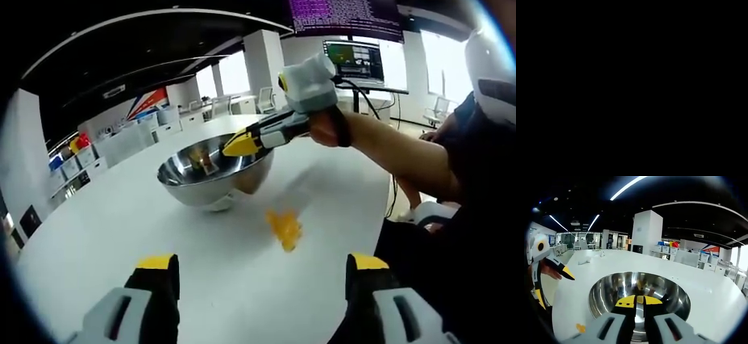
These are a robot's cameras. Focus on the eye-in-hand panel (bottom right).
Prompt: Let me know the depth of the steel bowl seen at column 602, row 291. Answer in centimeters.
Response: It's roughly 14.4 centimeters from the lens.

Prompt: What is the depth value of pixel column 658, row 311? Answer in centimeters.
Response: It's 6.2 centimeters away.

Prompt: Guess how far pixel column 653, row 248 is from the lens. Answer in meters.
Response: 2.846 meters.

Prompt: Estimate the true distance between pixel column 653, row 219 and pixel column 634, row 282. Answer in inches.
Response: Around 126.2 inches.

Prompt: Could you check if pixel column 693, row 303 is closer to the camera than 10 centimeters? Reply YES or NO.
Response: NO

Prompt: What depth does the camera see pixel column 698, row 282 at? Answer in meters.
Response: Close to 0.356 meters.

